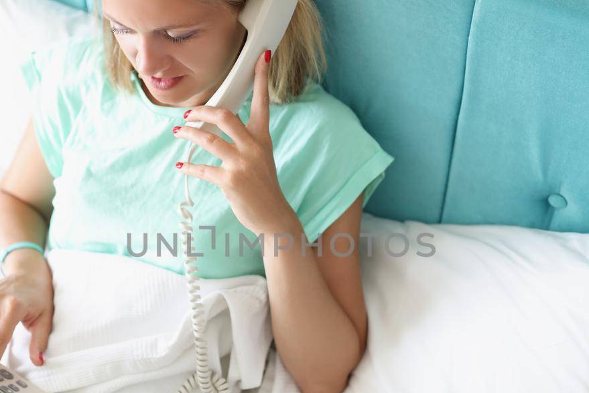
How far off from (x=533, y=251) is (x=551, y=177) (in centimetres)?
10

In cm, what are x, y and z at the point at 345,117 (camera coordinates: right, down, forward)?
(7, -11, 114)

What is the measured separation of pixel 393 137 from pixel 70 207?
499mm

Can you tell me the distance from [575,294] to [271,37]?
50 cm

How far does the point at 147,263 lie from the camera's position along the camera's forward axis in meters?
1.19

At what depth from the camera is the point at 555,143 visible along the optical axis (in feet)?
3.47

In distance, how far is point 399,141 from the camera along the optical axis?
1191mm

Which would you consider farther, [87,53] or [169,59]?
[87,53]

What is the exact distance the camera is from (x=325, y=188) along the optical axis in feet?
3.68

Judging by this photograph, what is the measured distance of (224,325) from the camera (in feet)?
3.78

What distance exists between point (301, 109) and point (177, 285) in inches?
11.9

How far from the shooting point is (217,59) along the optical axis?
1.07 meters

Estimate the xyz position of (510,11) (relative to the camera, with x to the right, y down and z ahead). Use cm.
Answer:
(26, -22, 100)

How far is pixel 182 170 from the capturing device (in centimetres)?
104

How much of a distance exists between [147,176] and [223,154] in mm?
229

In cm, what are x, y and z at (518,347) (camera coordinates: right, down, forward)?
(28, 19, 101)

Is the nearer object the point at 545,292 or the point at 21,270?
the point at 545,292

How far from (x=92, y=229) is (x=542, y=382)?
68cm

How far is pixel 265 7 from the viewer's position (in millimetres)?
1025

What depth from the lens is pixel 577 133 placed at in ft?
3.39

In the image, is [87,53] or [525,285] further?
[87,53]
